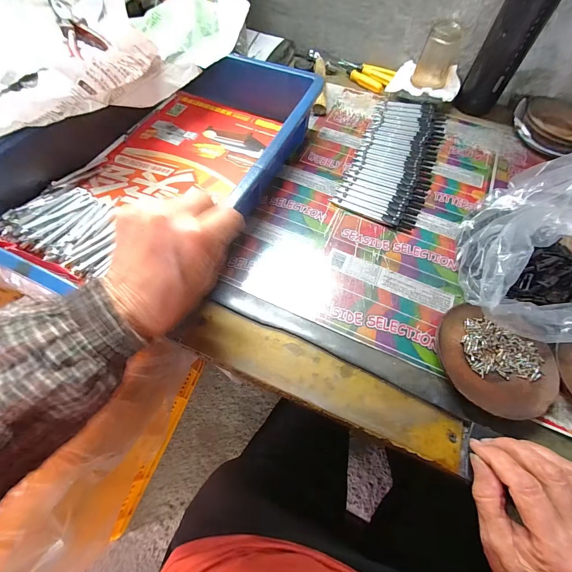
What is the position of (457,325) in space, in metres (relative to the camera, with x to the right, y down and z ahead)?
(0.184, 0.042, 0.304)

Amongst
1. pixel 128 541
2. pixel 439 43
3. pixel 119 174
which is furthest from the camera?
pixel 128 541

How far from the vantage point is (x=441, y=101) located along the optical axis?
1.600 ft

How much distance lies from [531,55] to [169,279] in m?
0.656

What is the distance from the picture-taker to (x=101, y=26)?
0.406 m

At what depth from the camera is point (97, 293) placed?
0.178 metres

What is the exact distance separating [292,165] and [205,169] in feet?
0.434

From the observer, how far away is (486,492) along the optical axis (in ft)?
0.727

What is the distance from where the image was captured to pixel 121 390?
1.587 feet

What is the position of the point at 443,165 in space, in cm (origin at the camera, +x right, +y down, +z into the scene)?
(24.7, -19.0, 44.5)

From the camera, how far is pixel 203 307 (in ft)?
1.038

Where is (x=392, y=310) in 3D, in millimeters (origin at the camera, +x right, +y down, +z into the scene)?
(121, 27, 322)

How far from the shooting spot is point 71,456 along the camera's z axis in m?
0.385

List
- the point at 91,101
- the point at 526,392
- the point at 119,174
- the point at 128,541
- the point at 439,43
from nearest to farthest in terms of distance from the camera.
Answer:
1. the point at 526,392
2. the point at 91,101
3. the point at 119,174
4. the point at 439,43
5. the point at 128,541

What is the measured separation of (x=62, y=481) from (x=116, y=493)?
15.6 centimetres

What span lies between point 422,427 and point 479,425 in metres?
0.051

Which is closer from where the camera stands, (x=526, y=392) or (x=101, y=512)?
(x=526, y=392)

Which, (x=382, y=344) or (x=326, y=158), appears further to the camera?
(x=326, y=158)

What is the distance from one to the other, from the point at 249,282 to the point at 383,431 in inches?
8.17

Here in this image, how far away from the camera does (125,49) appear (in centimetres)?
31.2

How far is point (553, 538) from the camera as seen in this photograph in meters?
0.184

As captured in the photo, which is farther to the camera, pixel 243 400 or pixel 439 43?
pixel 243 400

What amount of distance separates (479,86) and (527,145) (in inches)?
5.02
